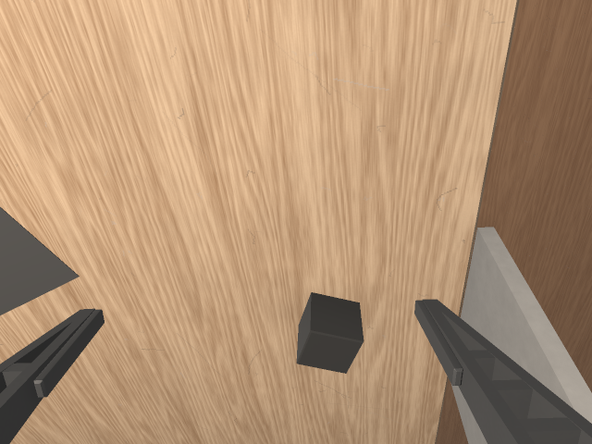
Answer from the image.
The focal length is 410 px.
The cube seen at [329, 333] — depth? Approximately 24.7 cm.
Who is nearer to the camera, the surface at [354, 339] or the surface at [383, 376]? The surface at [354, 339].
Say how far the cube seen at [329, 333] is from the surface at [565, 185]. That's roughly 130.0 cm.
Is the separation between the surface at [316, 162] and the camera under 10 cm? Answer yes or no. no
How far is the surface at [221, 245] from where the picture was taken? Around 25.3 cm.
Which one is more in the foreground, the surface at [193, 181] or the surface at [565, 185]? Looks like the surface at [193, 181].
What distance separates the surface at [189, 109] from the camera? Depth: 20.4 cm.
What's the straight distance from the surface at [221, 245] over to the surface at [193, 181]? It's about 4.6 cm.
